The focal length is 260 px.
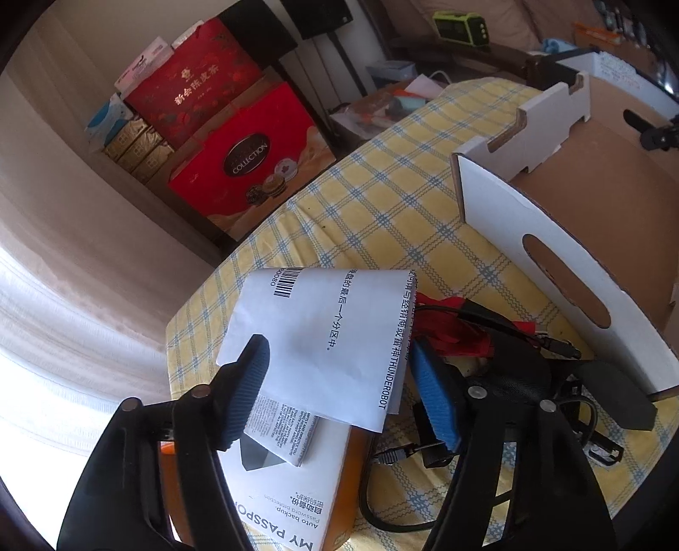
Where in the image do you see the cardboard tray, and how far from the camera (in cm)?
(552, 263), 11.5 cm

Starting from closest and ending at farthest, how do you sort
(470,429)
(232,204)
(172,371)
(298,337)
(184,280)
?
(470,429) → (298,337) → (172,371) → (184,280) → (232,204)

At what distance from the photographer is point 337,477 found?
93 millimetres

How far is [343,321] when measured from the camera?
11.9 cm

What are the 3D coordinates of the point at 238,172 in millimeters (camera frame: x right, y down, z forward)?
(-210, -213, 500)

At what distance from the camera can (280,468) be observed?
104 millimetres

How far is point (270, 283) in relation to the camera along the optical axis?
148 millimetres

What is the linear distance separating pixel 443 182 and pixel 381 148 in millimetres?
90

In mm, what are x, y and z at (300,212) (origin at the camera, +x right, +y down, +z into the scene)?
(-37, -60, 256)

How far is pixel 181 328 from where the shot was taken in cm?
26.6

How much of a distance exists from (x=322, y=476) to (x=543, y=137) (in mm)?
269

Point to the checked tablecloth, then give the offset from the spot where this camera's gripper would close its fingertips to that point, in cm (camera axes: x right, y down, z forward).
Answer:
(374,212), offset (3.1, -8.6, 8.6)

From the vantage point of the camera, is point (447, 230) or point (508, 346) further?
point (447, 230)

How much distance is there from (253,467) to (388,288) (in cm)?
12.2

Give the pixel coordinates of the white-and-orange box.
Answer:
[297, 500]

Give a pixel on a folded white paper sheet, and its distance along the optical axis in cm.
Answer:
(323, 339), 12.0 cm

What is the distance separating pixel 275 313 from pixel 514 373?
4.72 inches

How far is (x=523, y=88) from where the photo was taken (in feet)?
0.70

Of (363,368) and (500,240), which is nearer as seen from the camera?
(363,368)

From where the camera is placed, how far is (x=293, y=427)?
109 mm

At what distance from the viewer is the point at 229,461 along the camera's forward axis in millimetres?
117
